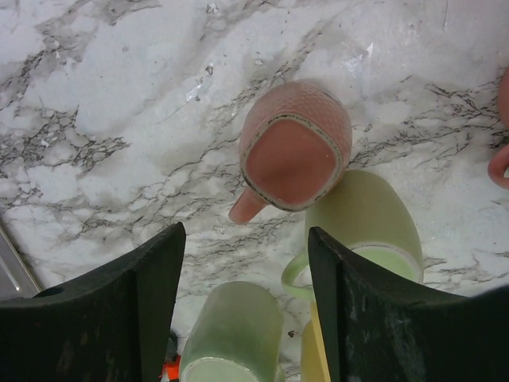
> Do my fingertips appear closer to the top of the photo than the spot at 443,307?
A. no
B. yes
B.
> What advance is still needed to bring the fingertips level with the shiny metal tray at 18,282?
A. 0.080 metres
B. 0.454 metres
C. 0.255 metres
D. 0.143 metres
A.
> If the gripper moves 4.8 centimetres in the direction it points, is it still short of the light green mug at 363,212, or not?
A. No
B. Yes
A.
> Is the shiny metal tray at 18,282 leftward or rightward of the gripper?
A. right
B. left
B.
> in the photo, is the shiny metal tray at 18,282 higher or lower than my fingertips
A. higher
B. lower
B.
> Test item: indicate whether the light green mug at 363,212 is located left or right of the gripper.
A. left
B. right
B.
